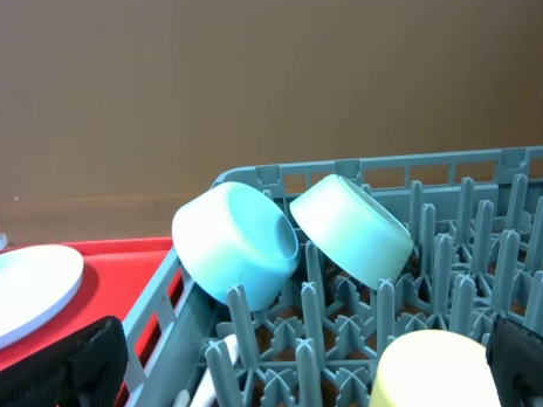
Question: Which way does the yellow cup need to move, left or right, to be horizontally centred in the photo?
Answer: Left

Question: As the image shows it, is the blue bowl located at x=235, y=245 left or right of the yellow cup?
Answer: Left

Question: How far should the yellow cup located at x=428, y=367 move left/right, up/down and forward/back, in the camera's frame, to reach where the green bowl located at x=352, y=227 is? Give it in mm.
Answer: Left 17 millimeters, up 51 millimeters, forward 136 millimeters

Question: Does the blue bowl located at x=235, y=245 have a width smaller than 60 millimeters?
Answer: No

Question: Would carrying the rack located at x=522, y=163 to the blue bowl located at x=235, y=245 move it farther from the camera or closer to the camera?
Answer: Closer

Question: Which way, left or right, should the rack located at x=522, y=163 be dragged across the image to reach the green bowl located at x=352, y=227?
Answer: Left

